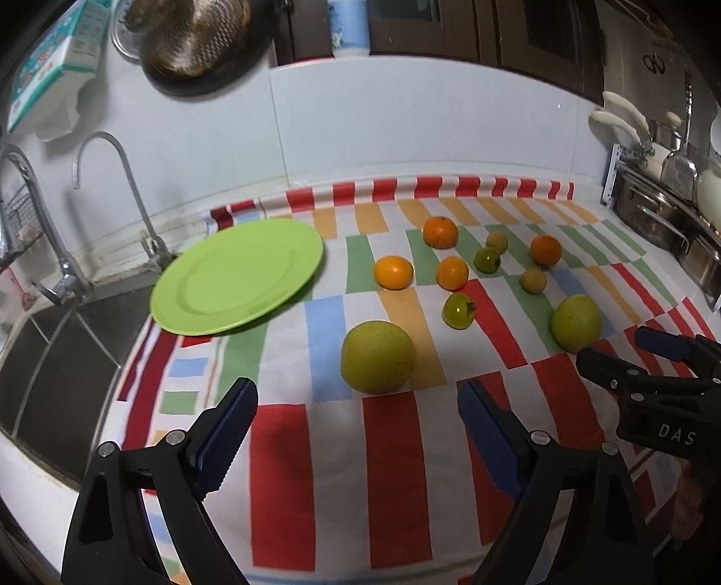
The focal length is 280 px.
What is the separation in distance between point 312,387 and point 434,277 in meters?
0.164

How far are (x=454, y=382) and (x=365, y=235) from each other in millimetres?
227

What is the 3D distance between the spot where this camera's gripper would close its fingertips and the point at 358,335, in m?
0.045

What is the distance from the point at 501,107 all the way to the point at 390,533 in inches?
22.60

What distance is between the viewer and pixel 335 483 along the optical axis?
0.141 m

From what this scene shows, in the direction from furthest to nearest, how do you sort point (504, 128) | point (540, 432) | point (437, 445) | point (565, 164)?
point (565, 164) > point (504, 128) > point (437, 445) > point (540, 432)

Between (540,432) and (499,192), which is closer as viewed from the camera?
(540,432)

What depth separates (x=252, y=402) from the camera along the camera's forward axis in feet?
0.341

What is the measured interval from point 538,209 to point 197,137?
1.952 feet

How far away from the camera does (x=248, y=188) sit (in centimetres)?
41.1

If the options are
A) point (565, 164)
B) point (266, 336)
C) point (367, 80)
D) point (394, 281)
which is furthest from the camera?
point (565, 164)

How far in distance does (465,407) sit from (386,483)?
0.259 ft

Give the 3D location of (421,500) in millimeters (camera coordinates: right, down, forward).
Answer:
(37, 113, 129)

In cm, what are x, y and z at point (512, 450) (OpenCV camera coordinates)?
(4.4, 4.2, 6.2)

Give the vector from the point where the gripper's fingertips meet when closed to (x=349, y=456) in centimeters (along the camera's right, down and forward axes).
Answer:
(-0.5, 5.9, 2.4)

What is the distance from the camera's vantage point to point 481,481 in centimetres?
13.1

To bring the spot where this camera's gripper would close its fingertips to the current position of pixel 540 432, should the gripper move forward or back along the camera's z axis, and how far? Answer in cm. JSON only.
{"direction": "back", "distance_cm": 6.3}

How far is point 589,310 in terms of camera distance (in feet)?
0.554

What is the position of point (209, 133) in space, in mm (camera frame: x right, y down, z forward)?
(-235, -275, 332)

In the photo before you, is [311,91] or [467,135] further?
[467,135]

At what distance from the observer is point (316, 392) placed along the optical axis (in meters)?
0.191

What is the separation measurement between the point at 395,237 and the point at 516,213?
22.9 centimetres

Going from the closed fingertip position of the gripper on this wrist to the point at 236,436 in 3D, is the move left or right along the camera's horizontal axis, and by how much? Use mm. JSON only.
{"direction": "left", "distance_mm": 43}

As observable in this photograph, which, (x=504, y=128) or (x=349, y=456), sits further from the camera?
(x=504, y=128)

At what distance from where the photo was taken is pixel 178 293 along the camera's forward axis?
0.928 ft

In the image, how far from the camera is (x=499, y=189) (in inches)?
16.83

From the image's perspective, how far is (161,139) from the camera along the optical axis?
314mm
